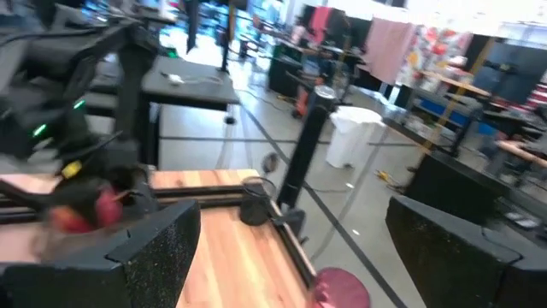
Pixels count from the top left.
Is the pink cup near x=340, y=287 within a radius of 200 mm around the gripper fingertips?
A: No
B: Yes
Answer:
A
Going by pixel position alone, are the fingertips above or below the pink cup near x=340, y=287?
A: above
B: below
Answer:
A
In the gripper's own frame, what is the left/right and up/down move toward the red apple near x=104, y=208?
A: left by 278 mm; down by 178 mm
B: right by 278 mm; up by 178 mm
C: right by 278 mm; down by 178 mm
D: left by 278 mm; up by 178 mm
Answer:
A
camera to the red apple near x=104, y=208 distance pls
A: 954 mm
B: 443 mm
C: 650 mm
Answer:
B
